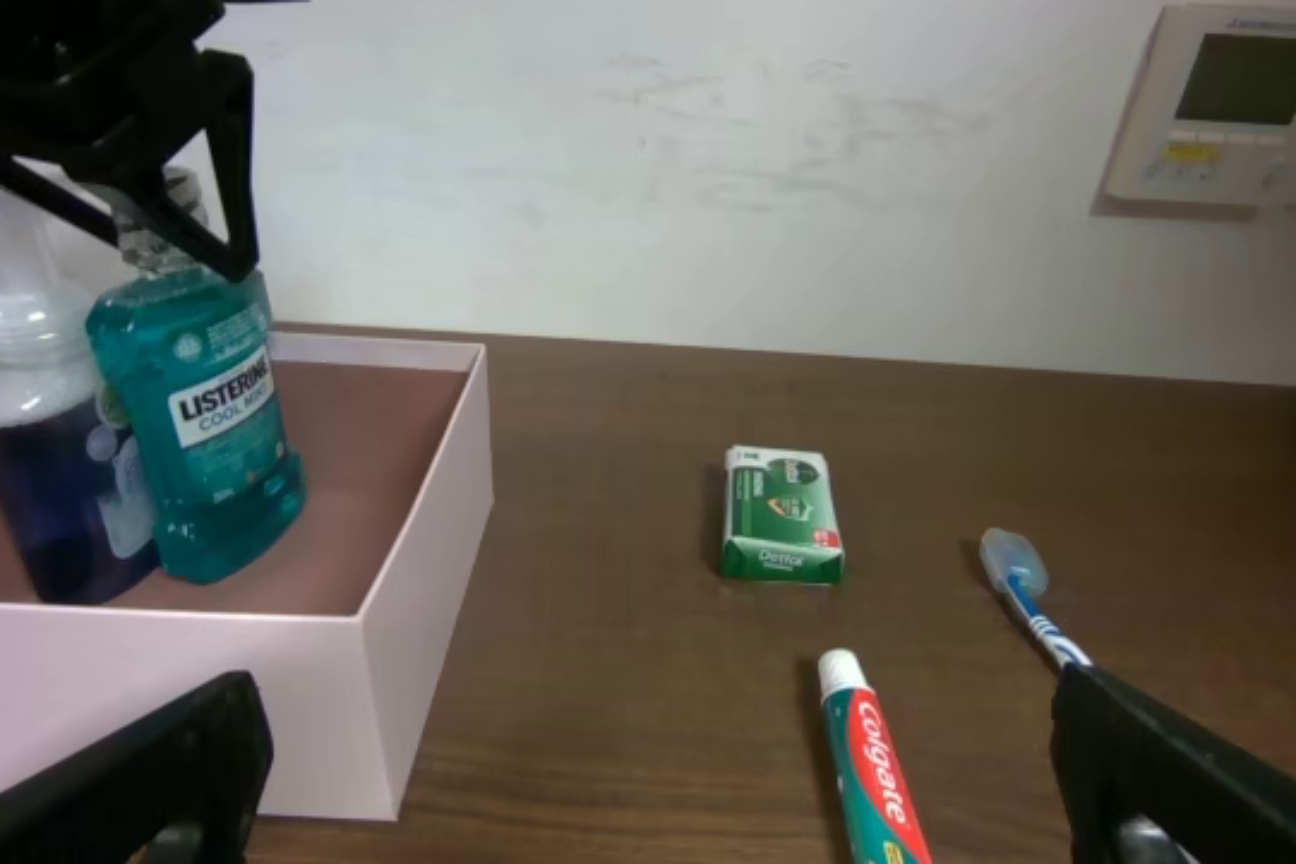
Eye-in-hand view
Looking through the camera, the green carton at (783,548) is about 36.5 cm away.
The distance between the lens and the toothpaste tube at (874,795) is 25.7 cm.
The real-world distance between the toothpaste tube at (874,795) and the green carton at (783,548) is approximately 12.7 cm.
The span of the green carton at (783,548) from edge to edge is 5.3 cm.
